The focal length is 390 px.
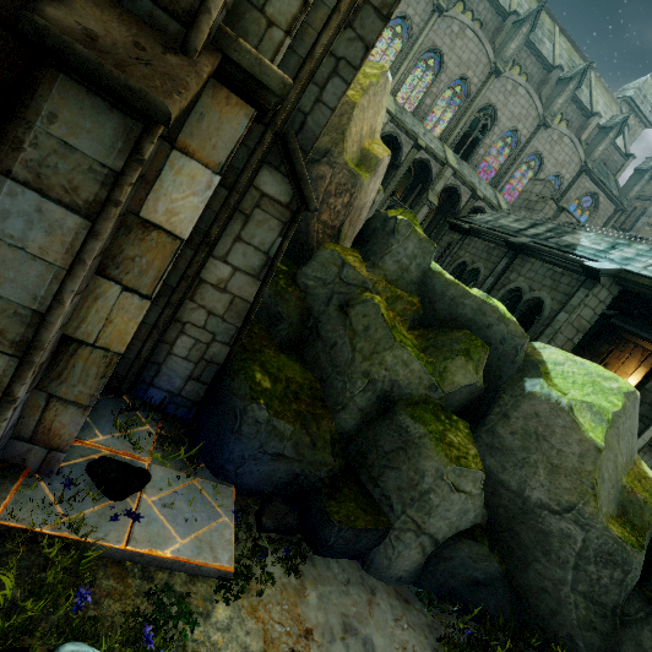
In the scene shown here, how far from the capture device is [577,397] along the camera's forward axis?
6396 millimetres

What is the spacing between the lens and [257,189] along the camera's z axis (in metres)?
4.95

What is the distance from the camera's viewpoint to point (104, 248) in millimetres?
3225

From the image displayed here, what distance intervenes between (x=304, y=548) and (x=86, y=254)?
4.58 meters

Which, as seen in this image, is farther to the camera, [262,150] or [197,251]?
[197,251]

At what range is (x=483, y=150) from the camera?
30.6m

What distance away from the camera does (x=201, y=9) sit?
253cm

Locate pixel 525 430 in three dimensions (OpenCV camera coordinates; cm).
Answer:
(318, 167, 616)

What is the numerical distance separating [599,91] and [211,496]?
5044cm

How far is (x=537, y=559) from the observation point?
542 centimetres

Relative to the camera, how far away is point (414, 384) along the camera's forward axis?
6.00m

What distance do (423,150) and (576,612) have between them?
27239 mm

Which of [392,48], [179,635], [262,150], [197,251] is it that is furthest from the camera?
[392,48]

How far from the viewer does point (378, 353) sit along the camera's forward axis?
6.01m

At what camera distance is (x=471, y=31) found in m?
27.0

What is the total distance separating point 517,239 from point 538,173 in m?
22.5

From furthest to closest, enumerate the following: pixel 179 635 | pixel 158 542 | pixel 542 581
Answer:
1. pixel 542 581
2. pixel 158 542
3. pixel 179 635

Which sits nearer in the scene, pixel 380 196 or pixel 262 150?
pixel 262 150

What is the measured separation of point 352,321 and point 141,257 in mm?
3753

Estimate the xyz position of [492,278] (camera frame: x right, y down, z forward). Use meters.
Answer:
(6.58, -1.87, 15.23)

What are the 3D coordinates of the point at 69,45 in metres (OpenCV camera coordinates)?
(-1.39, -1.52, 2.16)

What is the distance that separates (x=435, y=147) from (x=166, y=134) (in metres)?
28.5

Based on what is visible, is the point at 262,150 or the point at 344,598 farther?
the point at 344,598
